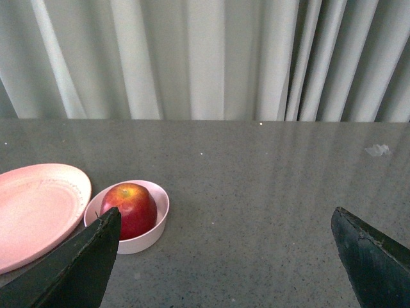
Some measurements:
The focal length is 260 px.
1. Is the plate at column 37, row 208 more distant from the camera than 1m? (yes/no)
no
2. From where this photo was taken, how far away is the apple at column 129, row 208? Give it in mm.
It's roughly 341mm from the lens.
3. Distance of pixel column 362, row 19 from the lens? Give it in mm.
Approximately 539mm.
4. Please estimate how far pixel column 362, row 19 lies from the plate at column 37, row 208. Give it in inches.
roughly 28.9in
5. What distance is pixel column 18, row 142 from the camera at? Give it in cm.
Looks like 62.1cm.
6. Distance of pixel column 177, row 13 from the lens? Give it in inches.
I'd estimate 23.0in.
